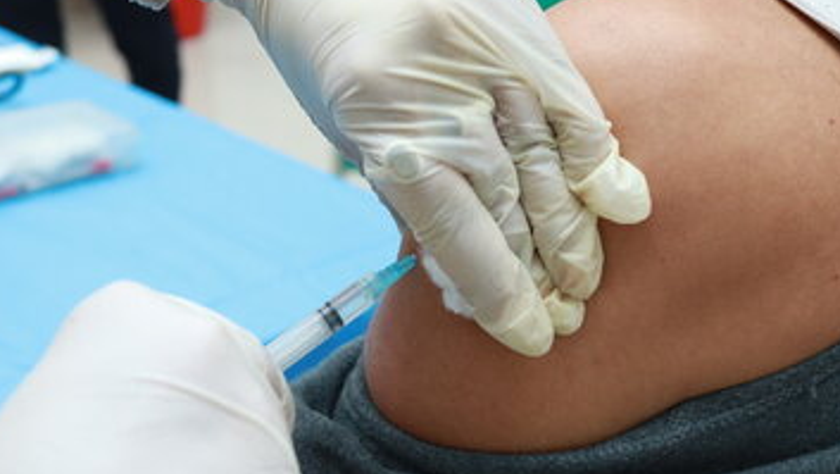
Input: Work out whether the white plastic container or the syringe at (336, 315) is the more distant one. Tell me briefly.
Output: The white plastic container.
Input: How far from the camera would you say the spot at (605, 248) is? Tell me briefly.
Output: I'd estimate 49.8cm.
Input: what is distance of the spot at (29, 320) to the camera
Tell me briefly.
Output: Somewhere near 81.1cm.
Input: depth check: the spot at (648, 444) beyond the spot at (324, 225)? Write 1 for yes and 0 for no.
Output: 0
